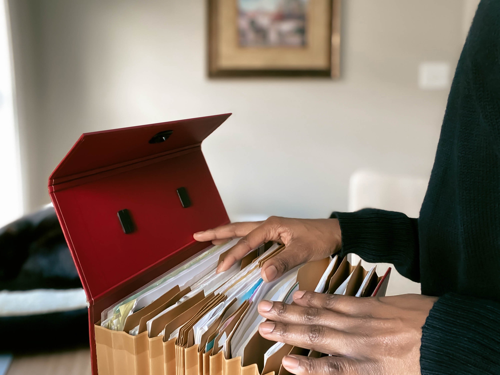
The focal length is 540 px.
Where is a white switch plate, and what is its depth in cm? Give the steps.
Position in the image: (434, 75)
Edge pixels: (418, 78), (449, 73)
Span in pixels = √((449 - 418)² + (78 - 73)²) = 31 px
Actual span ≈ 12.7 cm
Depth = focal length · actual span / span in pixels = 540 · 12.7 / 31 = 221.2 cm
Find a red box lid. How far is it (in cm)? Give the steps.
Position in the image: (144, 197)
Edge pixels: (82, 283), (200, 117)
Span in pixels = √((200 - 82)² + (283 - 117)²) = 204 px
Actual span ≈ 26.2 cm
Depth = focal length · actual span / span in pixels = 540 · 26.2 / 204 = 69.4 cm
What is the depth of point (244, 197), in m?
2.31
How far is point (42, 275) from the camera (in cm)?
89.4
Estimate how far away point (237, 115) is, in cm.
221.8
